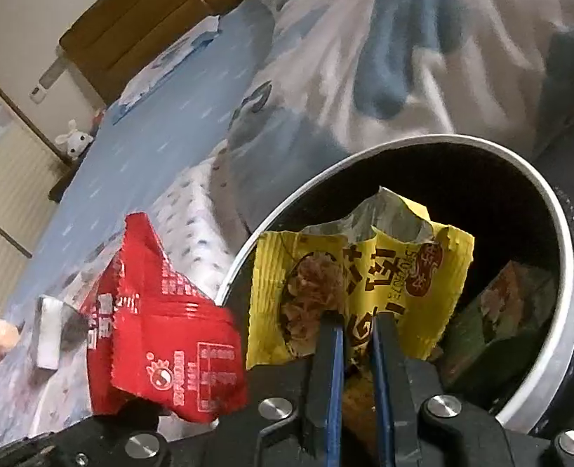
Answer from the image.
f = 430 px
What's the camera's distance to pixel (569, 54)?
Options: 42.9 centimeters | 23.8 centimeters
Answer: 23.8 centimeters
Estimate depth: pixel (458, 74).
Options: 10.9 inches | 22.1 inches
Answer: 10.9 inches
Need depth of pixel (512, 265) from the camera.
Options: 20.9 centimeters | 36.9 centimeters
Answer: 20.9 centimeters
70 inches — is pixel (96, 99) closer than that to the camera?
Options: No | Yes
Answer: No
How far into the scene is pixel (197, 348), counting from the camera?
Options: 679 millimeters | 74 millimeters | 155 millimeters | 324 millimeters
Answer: 155 millimeters
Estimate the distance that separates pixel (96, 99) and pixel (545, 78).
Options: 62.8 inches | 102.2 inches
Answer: 102.2 inches
